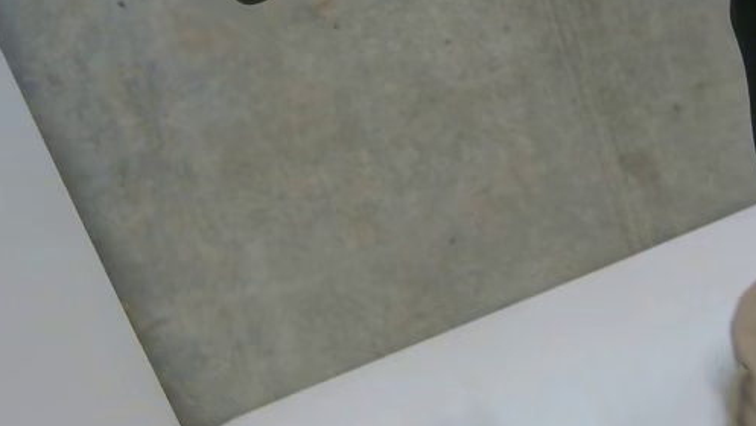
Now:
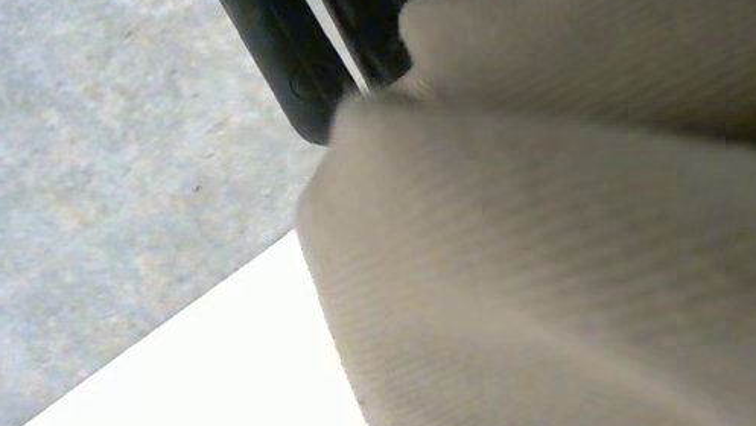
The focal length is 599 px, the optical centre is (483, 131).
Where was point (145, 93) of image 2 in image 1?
[434, 152]
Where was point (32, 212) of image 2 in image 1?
[330, 228]
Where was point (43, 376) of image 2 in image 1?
[302, 364]
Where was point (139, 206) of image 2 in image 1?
[405, 244]
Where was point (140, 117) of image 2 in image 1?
[425, 170]
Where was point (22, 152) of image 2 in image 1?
[336, 179]
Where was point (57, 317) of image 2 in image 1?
[324, 318]
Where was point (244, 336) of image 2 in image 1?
[463, 388]
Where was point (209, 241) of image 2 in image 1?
[450, 289]
